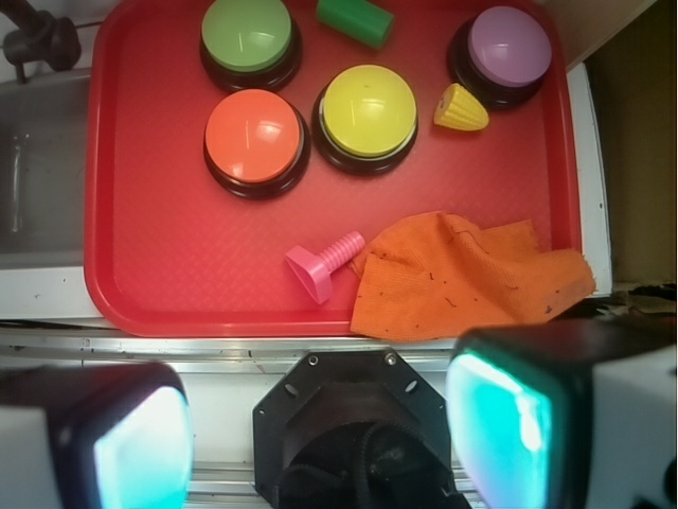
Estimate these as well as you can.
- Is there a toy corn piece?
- Yes, a yellow one.
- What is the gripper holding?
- The gripper isn't holding anything.
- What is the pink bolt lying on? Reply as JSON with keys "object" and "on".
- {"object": "pink bolt", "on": "red tray"}
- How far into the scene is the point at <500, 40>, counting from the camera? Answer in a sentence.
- As far as I can tell, the point at <500, 40> is 10.6 inches from the camera.
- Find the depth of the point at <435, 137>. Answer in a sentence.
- Measured from the camera, the point at <435, 137> is 11.7 inches away.
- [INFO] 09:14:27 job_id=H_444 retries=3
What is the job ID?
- The job ID is H_444.
